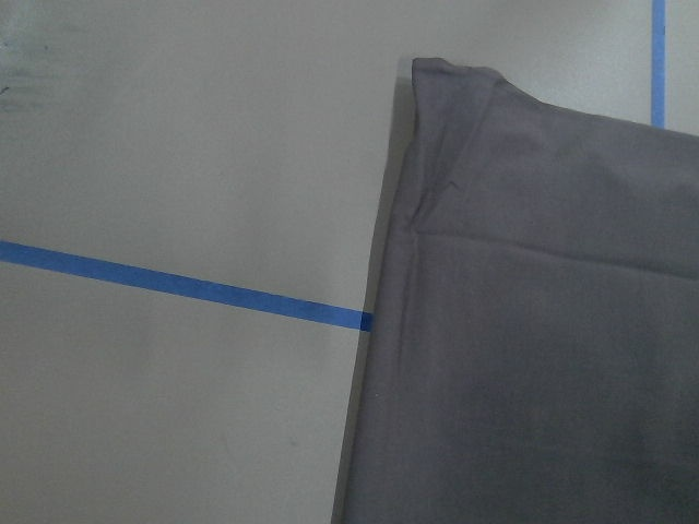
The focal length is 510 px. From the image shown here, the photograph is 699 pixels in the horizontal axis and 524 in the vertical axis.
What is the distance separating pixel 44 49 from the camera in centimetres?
28.1

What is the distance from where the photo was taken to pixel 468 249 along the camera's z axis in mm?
287

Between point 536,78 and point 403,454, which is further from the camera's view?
point 536,78

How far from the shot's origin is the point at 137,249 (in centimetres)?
26.4

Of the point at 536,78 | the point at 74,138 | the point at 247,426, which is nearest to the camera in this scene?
the point at 247,426

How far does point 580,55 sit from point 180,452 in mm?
340

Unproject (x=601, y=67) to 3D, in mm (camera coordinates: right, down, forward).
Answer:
(166, -131, 335)

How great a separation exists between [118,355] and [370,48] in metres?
0.227

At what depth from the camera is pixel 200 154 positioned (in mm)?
281

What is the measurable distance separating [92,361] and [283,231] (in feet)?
0.377

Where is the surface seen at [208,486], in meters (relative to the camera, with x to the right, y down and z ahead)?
(-0.068, 0.106, 0.243)

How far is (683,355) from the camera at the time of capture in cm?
29.3

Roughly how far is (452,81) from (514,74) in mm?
45

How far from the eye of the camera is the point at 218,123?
11.27 inches

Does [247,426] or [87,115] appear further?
[87,115]

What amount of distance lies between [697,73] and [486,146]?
172mm

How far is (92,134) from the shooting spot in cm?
27.4

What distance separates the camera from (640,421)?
0.921 feet

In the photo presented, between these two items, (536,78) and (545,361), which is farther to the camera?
(536,78)

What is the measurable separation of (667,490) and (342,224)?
0.229 metres

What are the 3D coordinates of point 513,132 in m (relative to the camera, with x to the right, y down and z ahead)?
(0.100, -0.081, 0.311)

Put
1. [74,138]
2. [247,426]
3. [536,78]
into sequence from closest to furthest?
[247,426] < [74,138] < [536,78]

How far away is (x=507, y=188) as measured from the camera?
30.1 centimetres
